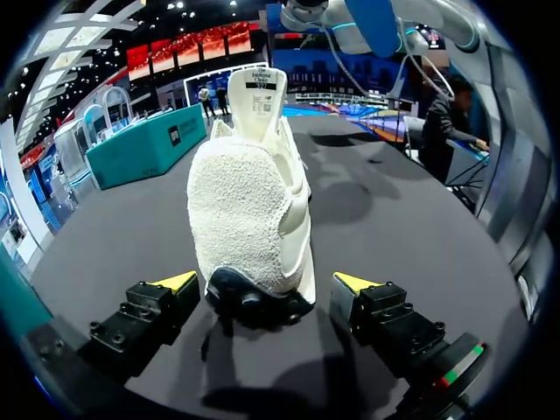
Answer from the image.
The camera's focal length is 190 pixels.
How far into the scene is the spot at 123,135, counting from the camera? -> 31 cm
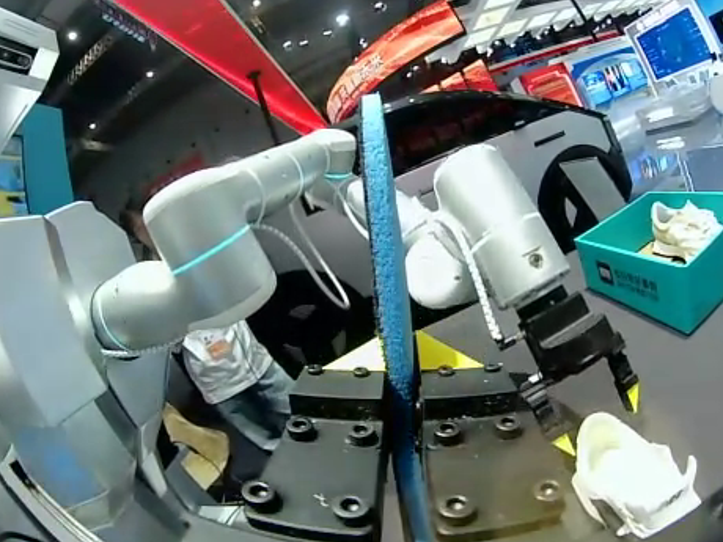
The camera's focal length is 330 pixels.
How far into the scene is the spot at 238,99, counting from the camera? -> 589 cm
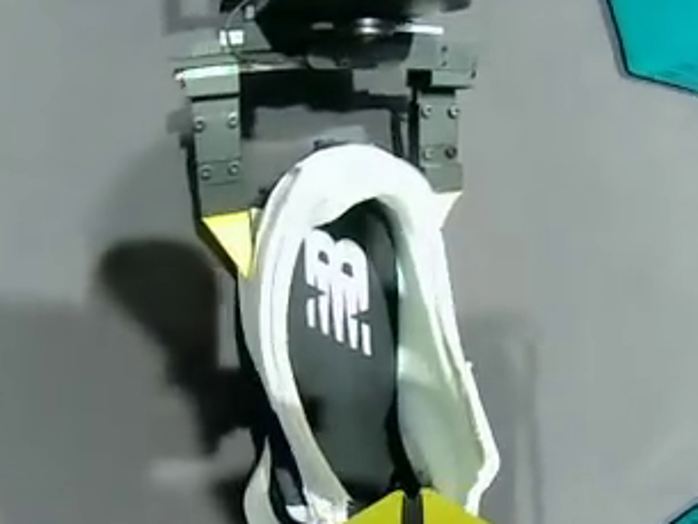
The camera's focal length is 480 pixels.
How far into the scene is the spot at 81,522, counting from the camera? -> 22 cm
